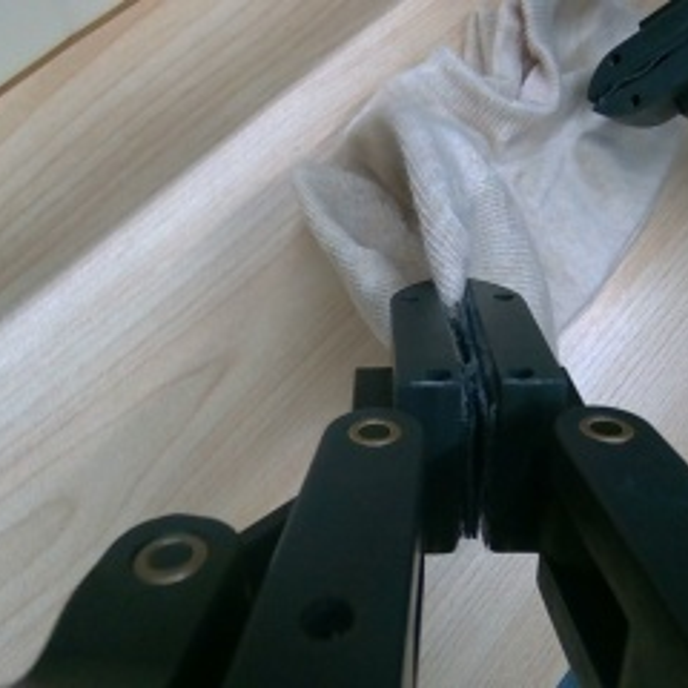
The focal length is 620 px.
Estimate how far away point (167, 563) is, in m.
0.06
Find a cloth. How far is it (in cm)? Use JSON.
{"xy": [485, 182], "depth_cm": 13.6}
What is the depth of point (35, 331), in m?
0.15
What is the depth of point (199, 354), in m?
0.16
